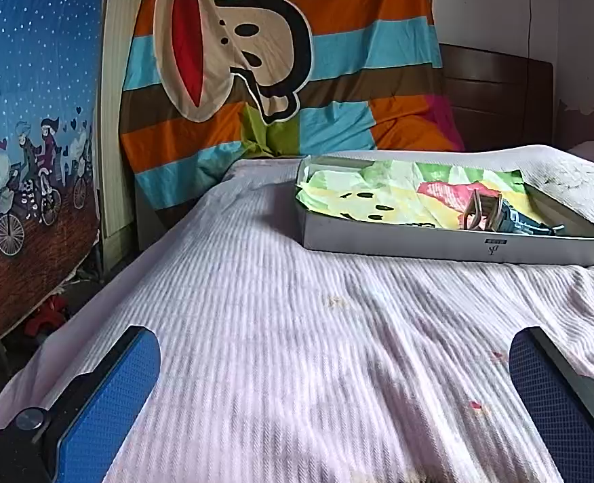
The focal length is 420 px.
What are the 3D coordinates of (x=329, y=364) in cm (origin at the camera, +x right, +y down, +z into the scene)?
(1.7, 6.7, 22.1)

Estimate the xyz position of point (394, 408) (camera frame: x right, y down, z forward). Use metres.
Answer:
(0.048, 0.085, 0.195)

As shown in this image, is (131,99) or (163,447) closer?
(163,447)

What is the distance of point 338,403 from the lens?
19.4 centimetres

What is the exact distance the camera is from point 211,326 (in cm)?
23.3

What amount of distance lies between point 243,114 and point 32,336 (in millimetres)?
998

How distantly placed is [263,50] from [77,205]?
948mm

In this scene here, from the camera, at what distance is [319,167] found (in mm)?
587

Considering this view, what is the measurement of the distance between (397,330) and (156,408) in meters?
0.156

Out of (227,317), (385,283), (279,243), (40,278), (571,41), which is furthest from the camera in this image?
(571,41)

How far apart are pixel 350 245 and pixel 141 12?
1444 millimetres

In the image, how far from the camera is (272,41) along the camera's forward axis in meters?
1.551

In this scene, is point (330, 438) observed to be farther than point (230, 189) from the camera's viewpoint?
No

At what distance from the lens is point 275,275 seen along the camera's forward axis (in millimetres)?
303

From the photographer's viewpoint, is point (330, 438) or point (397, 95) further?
point (397, 95)

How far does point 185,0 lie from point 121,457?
5.363ft

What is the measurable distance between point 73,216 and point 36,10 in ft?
1.850

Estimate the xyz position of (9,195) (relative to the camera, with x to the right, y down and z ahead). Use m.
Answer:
(-0.615, -0.083, 0.727)

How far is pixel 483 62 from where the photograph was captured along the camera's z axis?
1681mm

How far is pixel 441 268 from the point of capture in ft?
1.175

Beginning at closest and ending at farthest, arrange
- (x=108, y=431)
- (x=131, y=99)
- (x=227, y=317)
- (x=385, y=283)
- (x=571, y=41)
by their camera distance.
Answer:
1. (x=108, y=431)
2. (x=227, y=317)
3. (x=385, y=283)
4. (x=131, y=99)
5. (x=571, y=41)

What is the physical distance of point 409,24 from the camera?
155.8cm

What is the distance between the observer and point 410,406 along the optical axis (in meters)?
0.195
